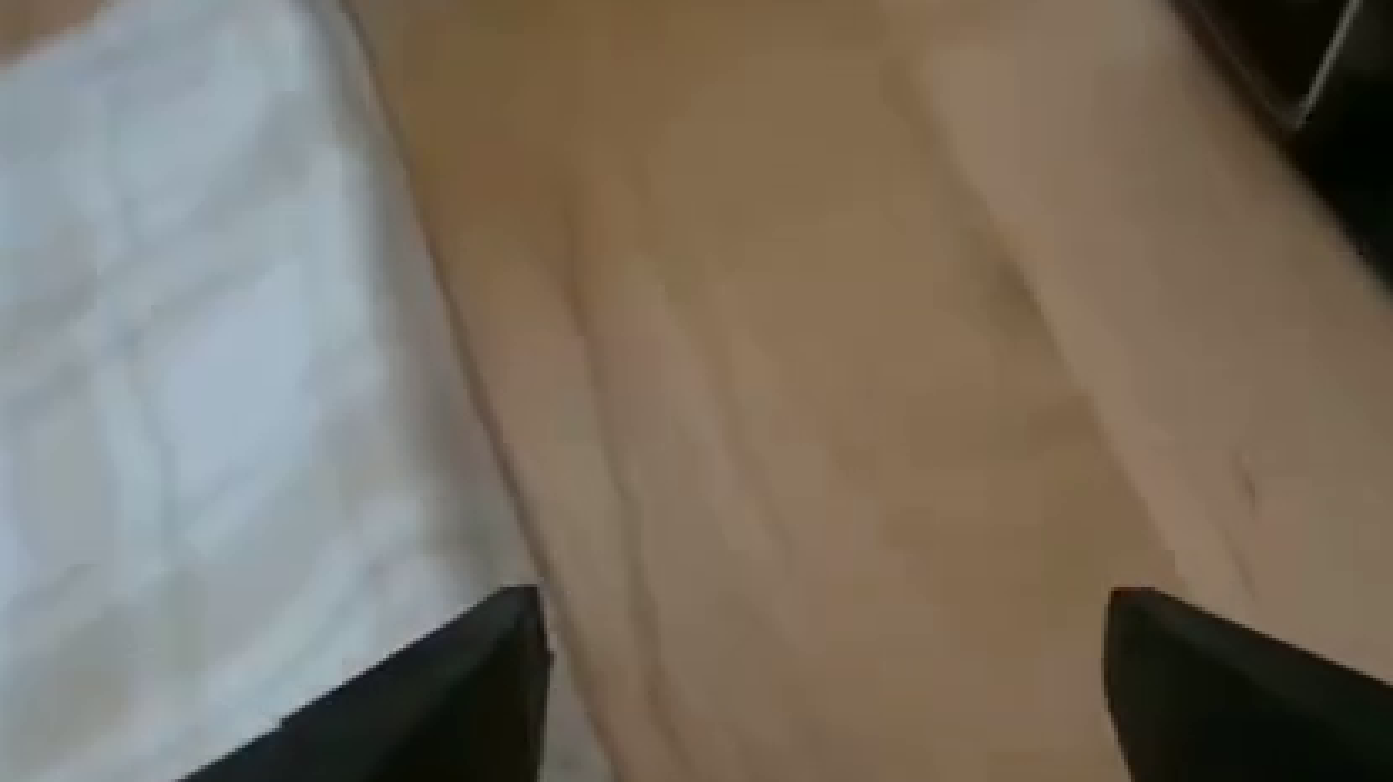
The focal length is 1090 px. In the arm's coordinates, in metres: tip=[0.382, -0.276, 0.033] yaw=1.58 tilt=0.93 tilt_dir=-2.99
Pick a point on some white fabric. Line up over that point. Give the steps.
White fabric: pixel (72, 478)
Going straight down, the gripper lands at: (862, 769)
Gap right in the picture ~ -0.131 m
Gap up in the picture ~ 0.056 m
Picture right, in the arm's axes = (cos(yaw), sin(yaw)) = (cos(1.58), sin(1.58)) = (-0.009, 1.000)
Picture up, in the arm's axes = (-sin(yaw), cos(yaw)) = (-1.000, -0.009)
Move = gap right * picture right + gap up * picture up = -0.131 * (-0.009, 1.000) + 0.056 * (-1.000, -0.009) = (-0.055, -0.132) m
New position = tip + move = (0.382, -0.276) + (-0.055, -0.132) = (0.327, -0.408) m
Length of the move = sqrt((-0.055)**2 + (-0.132)**2) = 0.143 m
Lined up before the move (within 0.02 m)? 0.143 >= 0.02, so no
